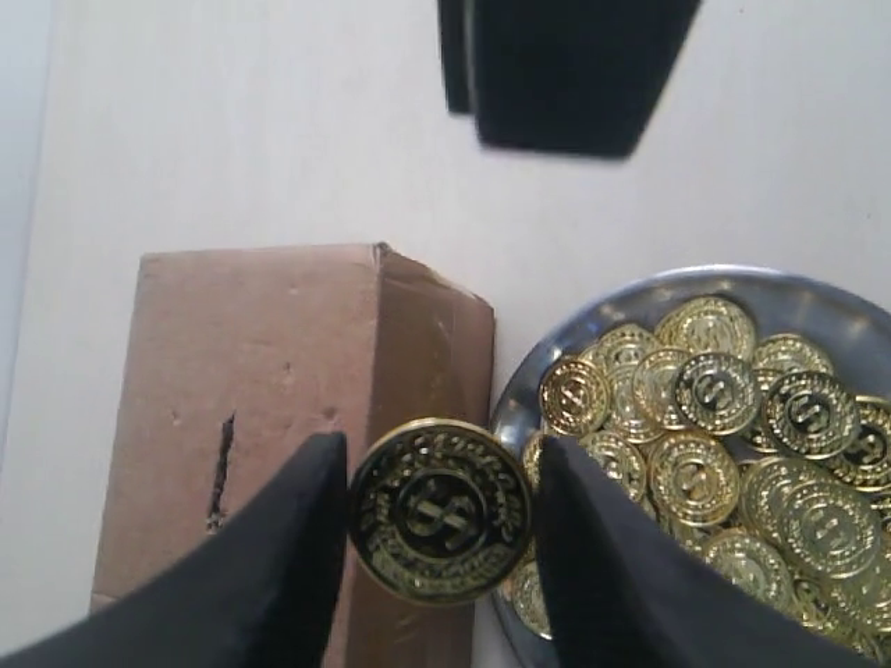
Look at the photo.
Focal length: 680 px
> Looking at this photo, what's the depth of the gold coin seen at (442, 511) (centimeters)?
About 11.1 cm from the camera.
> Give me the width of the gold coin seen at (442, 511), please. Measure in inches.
roughly 1.2 in
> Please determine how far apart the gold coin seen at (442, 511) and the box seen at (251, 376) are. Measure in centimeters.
They're about 18.0 cm apart.
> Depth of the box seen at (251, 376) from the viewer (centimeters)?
Roughly 27.5 cm from the viewpoint.
